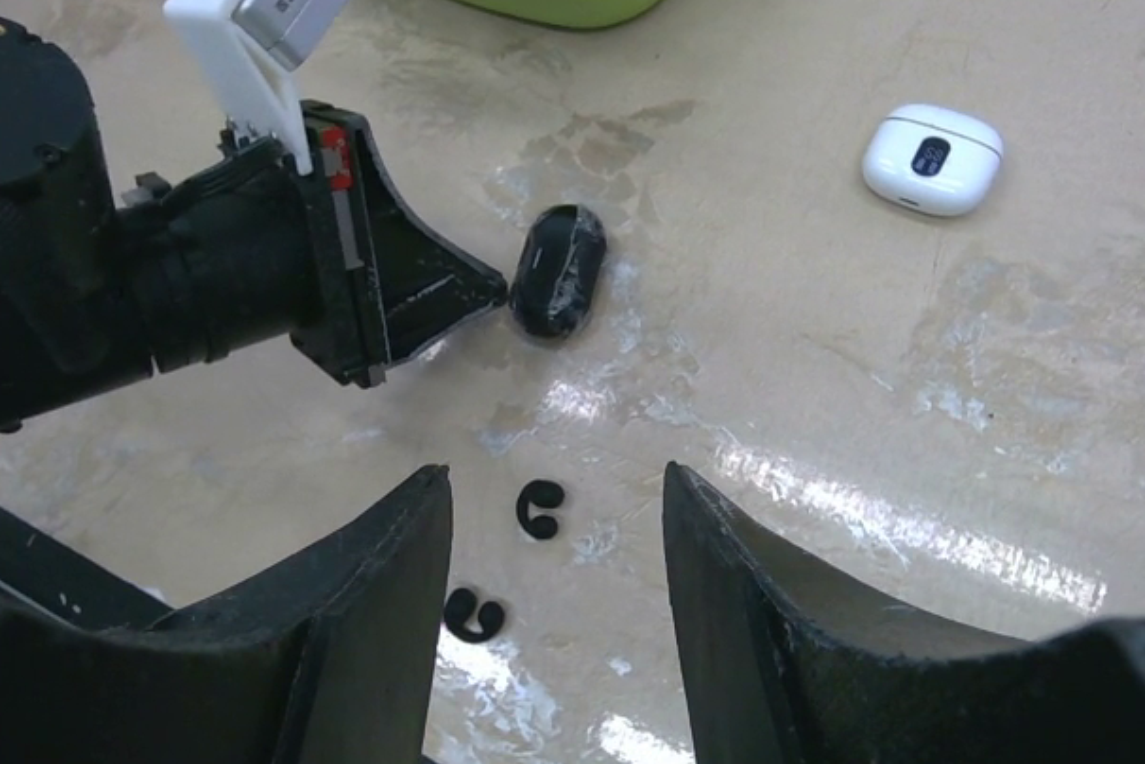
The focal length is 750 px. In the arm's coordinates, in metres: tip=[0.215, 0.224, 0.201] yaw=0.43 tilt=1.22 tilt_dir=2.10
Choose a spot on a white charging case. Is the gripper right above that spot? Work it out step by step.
White charging case: at (934, 157)
Where the gripper would land: (671, 568)
Offset right in the image ~ 0.125 m
Offset up in the image ~ 0.165 m
Image right, in the arm's axes = (cos(yaw), sin(yaw)) = (cos(0.43), sin(0.43)) = (0.909, 0.417)
Image up, in the arm's axes = (-sin(yaw), cos(yaw)) = (-0.417, 0.909)
Move = offset right * image right + offset up * image up = 0.125 * (0.909, 0.417) + 0.165 * (-0.417, 0.909) = (0.045, 0.202) m
Target = tip + move = (0.215, 0.224) + (0.045, 0.202) = (0.260, 0.426) m
Length of the move = sqrt(0.045**2 + 0.202**2) = 0.207 m
Lined up (within 0.02 m)? 0.207 >= 0.02, so no
